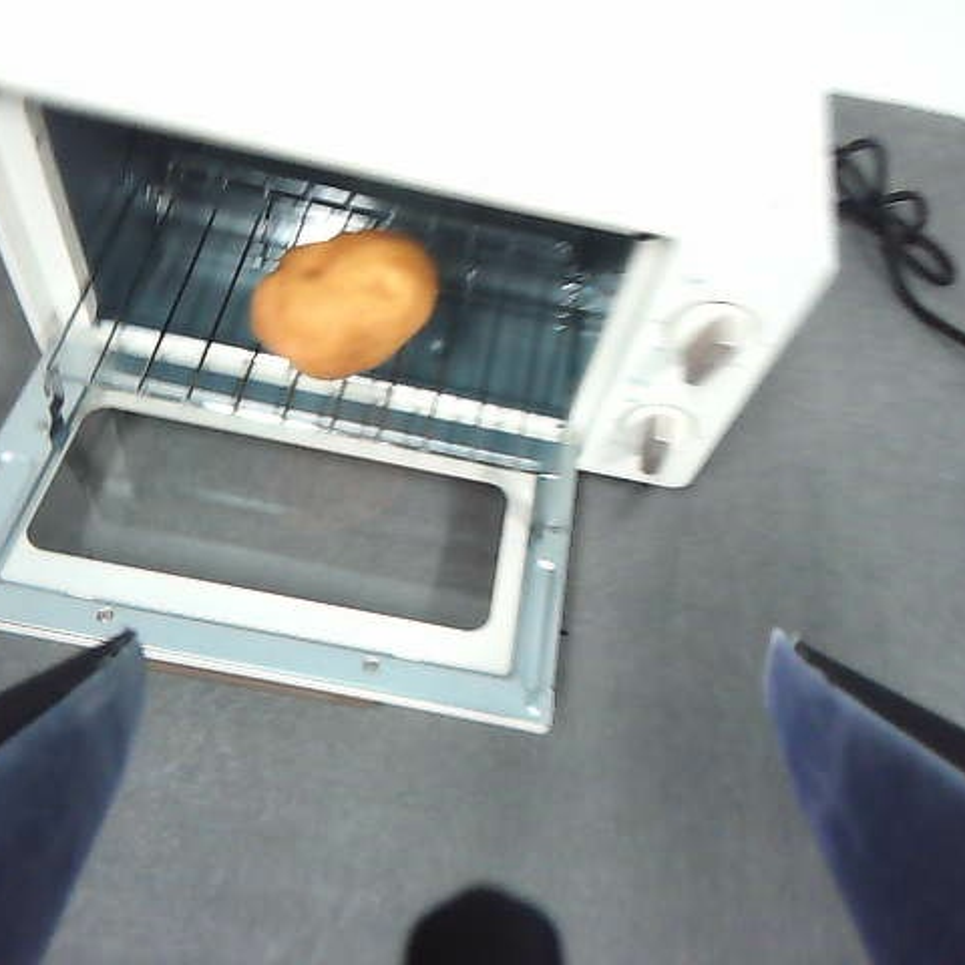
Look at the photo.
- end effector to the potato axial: 29.1 centimeters
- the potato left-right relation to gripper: Left
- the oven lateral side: Left
